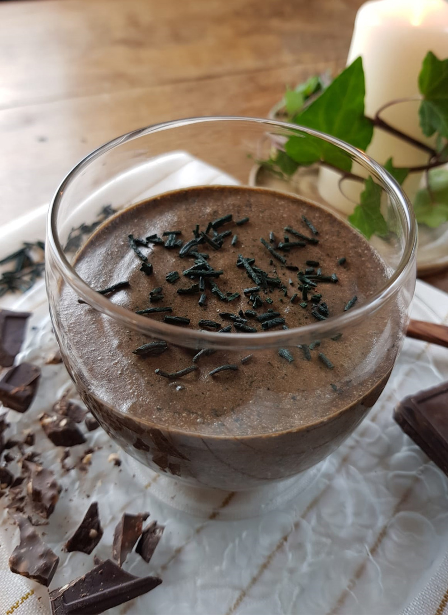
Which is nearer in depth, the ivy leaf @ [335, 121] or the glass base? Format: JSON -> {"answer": "glass base"}
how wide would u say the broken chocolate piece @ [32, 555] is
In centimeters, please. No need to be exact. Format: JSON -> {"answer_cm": 1}
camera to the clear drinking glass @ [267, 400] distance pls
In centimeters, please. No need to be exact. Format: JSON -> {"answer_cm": 21}
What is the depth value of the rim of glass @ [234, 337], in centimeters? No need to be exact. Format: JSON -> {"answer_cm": 19}
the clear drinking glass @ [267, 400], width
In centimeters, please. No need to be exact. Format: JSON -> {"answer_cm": 9}
